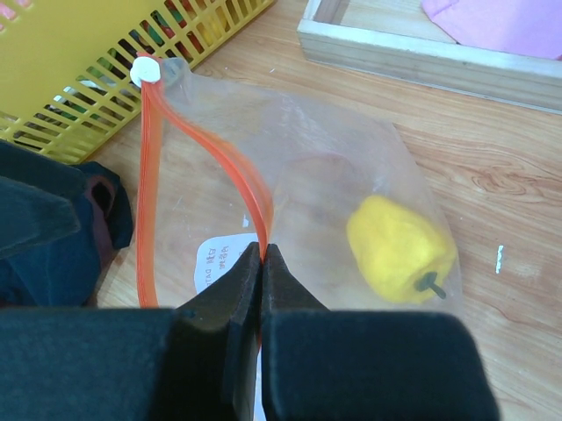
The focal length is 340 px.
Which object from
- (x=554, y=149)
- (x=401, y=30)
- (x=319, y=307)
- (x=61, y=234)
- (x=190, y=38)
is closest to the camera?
(x=319, y=307)

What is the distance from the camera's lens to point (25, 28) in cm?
29.5

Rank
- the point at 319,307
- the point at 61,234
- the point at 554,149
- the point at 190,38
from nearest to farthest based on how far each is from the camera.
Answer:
1. the point at 319,307
2. the point at 61,234
3. the point at 554,149
4. the point at 190,38

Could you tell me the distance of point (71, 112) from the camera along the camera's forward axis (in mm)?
388

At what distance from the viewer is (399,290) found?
0.268 m

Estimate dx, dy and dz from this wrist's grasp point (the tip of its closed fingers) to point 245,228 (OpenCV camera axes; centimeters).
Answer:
(-3.1, 0.3, 23.7)

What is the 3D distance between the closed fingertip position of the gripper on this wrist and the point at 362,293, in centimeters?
21.6

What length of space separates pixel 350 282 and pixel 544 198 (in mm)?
193

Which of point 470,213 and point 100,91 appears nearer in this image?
point 470,213

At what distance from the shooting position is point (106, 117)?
1.403 ft

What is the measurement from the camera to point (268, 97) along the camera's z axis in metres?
0.406

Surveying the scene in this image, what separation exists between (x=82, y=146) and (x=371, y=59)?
0.373 meters

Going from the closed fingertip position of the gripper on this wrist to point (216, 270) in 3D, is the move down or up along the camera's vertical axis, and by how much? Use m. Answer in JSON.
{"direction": "down", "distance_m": 0.050}

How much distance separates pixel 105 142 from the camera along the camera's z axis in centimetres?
47.0

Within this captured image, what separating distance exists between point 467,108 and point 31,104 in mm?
452

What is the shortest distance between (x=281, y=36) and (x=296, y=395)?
0.463m

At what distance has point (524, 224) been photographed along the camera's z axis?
309 mm

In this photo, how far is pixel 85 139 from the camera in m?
0.438

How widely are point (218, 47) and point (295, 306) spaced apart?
1.474ft

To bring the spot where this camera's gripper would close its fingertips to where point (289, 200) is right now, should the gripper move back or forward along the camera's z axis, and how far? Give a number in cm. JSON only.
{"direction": "forward", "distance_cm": 22.7}

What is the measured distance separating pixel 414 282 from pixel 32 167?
27.0 cm

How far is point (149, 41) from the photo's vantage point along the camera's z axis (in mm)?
375

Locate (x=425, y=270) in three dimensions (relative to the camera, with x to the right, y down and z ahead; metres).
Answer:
(0.112, 0.048, 0.260)

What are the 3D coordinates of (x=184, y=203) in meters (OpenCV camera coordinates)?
(-0.114, -0.006, 0.415)

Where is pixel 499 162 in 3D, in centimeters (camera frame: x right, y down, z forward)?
(21.3, -4.4, 32.6)

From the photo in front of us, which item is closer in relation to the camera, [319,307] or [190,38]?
[319,307]
